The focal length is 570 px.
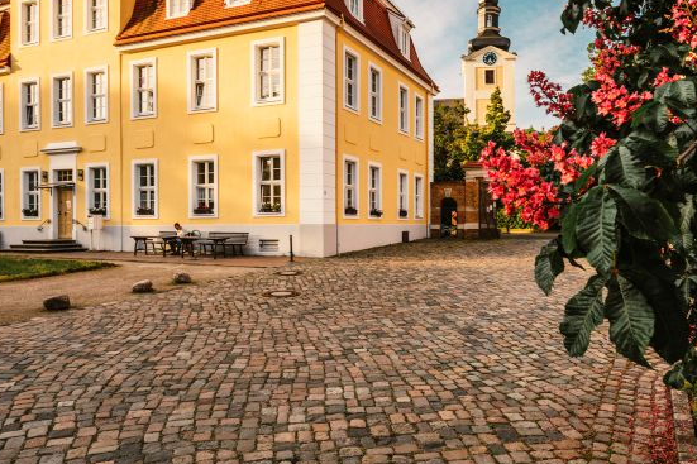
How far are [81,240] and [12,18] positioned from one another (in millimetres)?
9801

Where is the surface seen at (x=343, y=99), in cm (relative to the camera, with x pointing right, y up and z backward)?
(-13, 433, -1817)

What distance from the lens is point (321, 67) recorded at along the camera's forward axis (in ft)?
55.0

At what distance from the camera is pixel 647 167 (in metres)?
1.31

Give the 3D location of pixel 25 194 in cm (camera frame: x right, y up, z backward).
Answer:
(-1261, 159, -2373)

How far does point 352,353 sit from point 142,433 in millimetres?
2263

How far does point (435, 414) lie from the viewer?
4.20 m

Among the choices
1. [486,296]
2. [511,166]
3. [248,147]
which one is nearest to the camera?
[511,166]

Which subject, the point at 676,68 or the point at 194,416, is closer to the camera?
the point at 676,68

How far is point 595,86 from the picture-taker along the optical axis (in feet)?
7.95

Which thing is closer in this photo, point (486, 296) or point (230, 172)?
point (486, 296)

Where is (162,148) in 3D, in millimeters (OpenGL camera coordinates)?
(-6276, 2907, -19938)

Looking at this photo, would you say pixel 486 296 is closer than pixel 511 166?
No

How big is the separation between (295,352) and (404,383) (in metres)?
1.44

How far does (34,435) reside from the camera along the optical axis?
13.5 feet

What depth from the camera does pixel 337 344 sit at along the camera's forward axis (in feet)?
20.3

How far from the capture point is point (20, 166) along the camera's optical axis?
23.8m

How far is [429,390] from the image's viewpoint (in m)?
4.70

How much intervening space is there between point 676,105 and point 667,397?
368 cm

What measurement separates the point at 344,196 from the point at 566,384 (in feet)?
46.1

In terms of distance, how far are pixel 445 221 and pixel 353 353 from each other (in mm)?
21376

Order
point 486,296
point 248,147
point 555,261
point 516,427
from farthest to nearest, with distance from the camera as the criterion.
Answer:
point 248,147, point 486,296, point 516,427, point 555,261

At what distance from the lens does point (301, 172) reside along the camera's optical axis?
56.8 feet
